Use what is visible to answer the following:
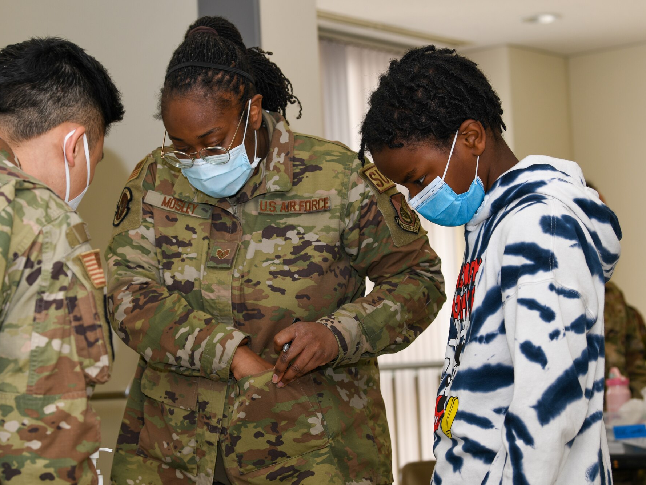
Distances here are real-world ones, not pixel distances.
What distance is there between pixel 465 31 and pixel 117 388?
416cm

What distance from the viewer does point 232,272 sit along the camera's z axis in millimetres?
1639

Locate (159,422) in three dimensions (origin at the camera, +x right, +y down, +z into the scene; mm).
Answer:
(-403, 445, 1641)

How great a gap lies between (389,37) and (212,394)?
454 centimetres

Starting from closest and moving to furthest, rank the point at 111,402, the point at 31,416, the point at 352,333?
the point at 31,416 → the point at 352,333 → the point at 111,402

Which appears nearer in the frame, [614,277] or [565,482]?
[565,482]

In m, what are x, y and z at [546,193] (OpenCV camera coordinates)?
(0.37, -0.08, 1.13)

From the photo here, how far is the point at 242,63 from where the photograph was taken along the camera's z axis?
1.69 meters

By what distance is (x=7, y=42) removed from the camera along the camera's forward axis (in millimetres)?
2353

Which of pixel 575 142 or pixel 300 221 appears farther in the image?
pixel 575 142

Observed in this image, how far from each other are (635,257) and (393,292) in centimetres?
526

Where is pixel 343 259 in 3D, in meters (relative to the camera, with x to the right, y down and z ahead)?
(0.05, 0.04, 1.71)

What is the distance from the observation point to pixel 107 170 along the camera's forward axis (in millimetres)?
2595

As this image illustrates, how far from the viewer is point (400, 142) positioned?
4.48ft

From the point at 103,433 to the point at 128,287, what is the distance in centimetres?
128

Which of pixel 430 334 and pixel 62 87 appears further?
pixel 430 334

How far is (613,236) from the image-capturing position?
1219mm

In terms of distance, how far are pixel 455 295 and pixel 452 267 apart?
14.9ft

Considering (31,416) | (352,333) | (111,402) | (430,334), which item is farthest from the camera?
(430,334)

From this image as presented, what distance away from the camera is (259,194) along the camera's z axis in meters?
1.70

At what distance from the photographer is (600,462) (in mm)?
1177

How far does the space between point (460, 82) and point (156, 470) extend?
115 centimetres

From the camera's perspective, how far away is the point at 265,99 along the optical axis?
73.9 inches
